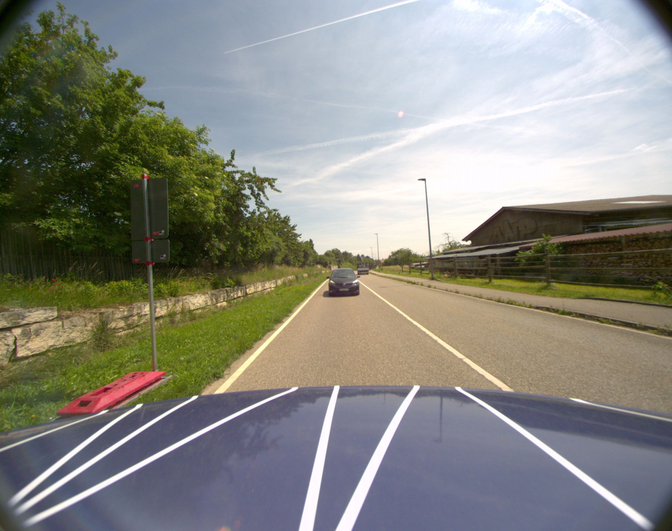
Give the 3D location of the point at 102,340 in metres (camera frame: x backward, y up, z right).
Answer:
(-4.79, -1.46, -4.76)

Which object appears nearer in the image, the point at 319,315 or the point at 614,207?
the point at 319,315

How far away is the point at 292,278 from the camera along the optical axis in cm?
2330

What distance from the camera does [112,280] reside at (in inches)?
302

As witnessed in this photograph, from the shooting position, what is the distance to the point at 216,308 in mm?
9471

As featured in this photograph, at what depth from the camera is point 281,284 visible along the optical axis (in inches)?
773

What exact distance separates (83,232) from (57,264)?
3.54ft

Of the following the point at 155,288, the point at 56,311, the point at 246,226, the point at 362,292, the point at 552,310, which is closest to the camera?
the point at 56,311

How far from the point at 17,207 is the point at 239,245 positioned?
639cm

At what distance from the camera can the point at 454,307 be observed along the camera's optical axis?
870cm

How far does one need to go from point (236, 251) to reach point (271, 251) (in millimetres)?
9843

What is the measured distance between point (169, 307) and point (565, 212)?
25.4 metres

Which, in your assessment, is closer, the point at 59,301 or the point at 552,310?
the point at 59,301

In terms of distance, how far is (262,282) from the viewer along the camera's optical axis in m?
16.2

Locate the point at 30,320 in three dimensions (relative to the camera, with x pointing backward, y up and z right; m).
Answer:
(-3.85, -0.85, -5.00)

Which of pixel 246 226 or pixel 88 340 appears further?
pixel 246 226

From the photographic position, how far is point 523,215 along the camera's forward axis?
74.4ft

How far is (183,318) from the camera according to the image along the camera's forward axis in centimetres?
735

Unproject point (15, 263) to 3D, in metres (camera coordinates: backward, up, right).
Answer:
(-5.41, 0.10, -7.37)

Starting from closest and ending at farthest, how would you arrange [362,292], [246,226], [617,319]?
[617,319] → [246,226] → [362,292]

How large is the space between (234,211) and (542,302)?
41.4ft

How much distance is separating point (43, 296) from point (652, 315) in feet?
42.6

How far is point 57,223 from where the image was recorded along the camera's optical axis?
18.4 feet
